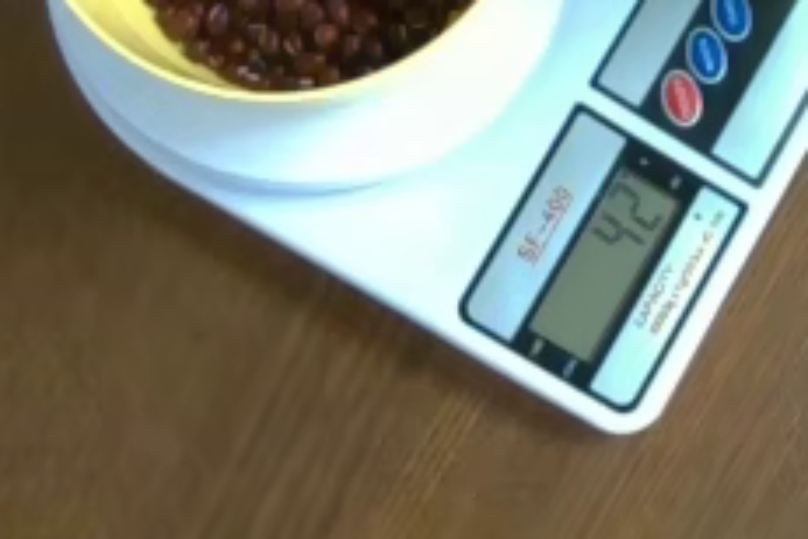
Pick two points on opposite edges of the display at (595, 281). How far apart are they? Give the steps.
Real size ≈ 5.0 cm
Edges: (560, 344), (649, 186)
Size in the image = √((649 - 560)² + (344 - 186)²) = 181 px
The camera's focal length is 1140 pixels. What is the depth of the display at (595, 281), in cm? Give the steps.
Distance from the camera = focal length · real size / size in the image = 1140 · 5.0 / 181 = 31.5 cm
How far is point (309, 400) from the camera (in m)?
0.32
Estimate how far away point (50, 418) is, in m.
0.32
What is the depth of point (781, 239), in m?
0.33
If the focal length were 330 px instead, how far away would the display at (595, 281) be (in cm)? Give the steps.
Distance from the camera = focal length · real size / size in the image = 330 · 5.0 / 181 = 9.1 cm
